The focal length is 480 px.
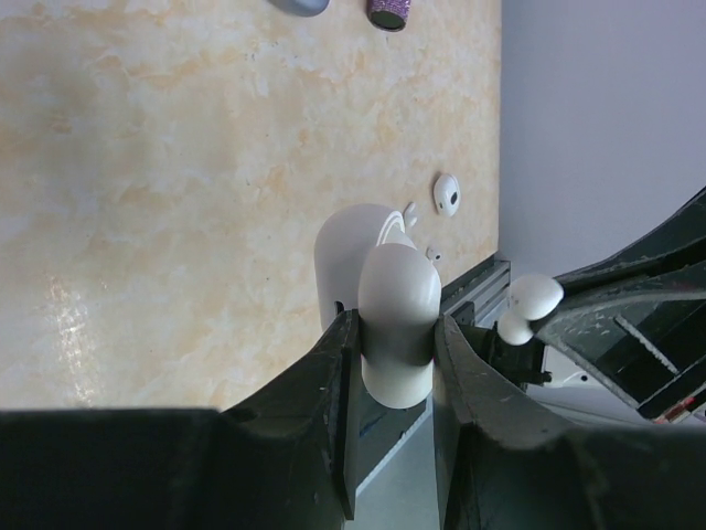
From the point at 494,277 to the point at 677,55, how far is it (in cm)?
45.0

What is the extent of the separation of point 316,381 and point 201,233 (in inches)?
9.96

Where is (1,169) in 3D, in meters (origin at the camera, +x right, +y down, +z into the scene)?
(-0.160, -0.044, 0.231)

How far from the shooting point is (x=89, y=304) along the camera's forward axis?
27.0 centimetres

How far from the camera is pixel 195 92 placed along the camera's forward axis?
12.22 inches

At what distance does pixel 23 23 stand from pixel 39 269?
4.53 inches

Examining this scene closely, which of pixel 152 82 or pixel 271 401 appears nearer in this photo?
pixel 271 401

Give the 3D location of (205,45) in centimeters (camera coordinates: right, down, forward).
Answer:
(-9.3, -14.0, 31.2)

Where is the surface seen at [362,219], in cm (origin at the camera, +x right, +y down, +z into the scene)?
(0.3, -1.4, 14.5)

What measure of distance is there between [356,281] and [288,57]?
282 millimetres

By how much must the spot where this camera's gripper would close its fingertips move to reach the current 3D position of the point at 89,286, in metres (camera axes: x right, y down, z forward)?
(-0.155, -0.008, 0.120)

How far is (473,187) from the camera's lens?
0.725 metres

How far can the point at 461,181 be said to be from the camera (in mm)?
683

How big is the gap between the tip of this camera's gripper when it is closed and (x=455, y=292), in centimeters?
58.0

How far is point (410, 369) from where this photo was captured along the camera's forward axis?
0.139 metres

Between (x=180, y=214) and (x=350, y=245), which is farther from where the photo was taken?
(x=180, y=214)

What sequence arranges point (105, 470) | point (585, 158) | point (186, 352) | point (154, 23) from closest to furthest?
point (105, 470) → point (154, 23) → point (186, 352) → point (585, 158)

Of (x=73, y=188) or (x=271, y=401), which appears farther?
(x=73, y=188)

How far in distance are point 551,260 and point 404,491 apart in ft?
1.640

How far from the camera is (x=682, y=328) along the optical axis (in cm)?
19.0

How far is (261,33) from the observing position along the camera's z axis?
34.9 cm

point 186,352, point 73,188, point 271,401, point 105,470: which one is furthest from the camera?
point 186,352

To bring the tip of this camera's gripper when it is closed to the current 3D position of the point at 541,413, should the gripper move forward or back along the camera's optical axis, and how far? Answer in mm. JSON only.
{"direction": "back", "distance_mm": 75}

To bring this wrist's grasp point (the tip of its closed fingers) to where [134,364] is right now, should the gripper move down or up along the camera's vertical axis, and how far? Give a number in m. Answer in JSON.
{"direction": "down", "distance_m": 0.040}

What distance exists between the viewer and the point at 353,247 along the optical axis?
0.145 m

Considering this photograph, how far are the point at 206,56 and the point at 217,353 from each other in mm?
199

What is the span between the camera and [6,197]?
0.767ft
